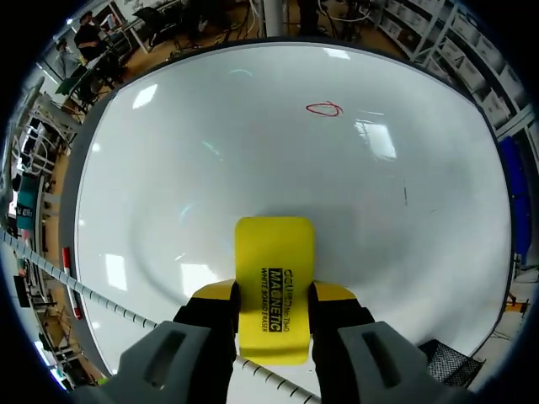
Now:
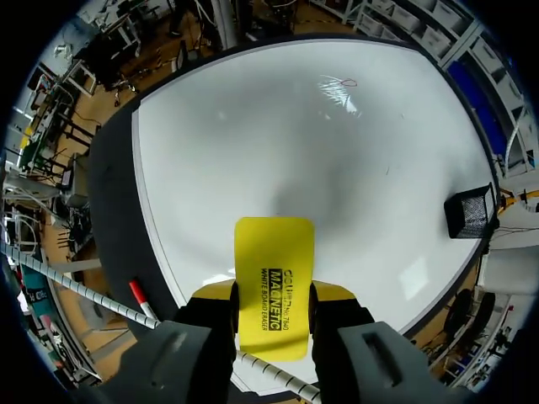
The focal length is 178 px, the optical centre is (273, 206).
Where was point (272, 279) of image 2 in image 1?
moved
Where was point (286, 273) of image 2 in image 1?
moved
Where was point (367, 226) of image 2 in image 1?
hidden
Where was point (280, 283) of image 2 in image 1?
moved
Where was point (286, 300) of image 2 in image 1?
moved
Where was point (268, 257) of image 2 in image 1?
moved
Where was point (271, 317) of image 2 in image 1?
moved
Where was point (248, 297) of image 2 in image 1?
moved
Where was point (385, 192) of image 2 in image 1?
hidden
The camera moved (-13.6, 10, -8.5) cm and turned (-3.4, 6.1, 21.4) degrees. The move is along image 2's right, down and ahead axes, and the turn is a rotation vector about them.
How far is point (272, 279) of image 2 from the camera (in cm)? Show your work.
Same point in image 1: it moved, so can't triangulate
Estimated depth ≈ 9.4 cm
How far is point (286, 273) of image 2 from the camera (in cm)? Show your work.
Same point in image 1: it moved, so can't triangulate
Estimated depth ≈ 9.5 cm
